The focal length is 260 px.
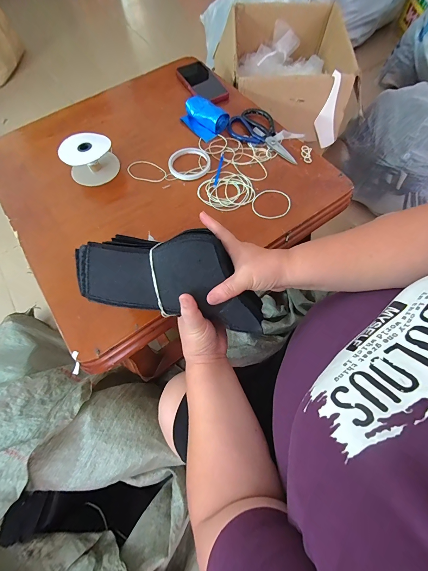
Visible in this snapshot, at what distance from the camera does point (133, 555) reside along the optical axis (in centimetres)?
47.7

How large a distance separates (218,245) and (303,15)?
1.033m

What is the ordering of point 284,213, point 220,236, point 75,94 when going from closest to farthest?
point 220,236
point 284,213
point 75,94

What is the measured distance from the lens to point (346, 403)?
0.674 ft

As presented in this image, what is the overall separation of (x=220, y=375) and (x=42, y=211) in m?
0.481

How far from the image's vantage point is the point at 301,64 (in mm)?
898

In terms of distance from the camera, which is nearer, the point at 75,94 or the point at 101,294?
the point at 101,294

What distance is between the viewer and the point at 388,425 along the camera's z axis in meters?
0.179

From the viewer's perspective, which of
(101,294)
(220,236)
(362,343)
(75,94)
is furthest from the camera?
(75,94)

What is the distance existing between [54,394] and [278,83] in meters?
0.954

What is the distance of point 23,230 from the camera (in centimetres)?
50.7

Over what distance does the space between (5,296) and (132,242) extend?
0.826 m

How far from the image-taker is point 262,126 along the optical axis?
2.001ft

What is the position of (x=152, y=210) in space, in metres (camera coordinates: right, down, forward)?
(-0.124, -0.150, 0.524)

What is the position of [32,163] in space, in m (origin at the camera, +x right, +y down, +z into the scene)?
(-0.408, -0.273, 0.589)

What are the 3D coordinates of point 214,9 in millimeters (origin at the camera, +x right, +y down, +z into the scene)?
(3, -1361, 1293)

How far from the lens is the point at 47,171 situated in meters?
0.578

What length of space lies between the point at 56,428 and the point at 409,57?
1902 mm

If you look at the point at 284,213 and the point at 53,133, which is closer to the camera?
the point at 284,213

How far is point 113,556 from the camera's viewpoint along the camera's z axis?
463 millimetres

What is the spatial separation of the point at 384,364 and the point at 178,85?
786mm

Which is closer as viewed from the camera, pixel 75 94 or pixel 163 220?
pixel 163 220

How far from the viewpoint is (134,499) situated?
0.652 metres
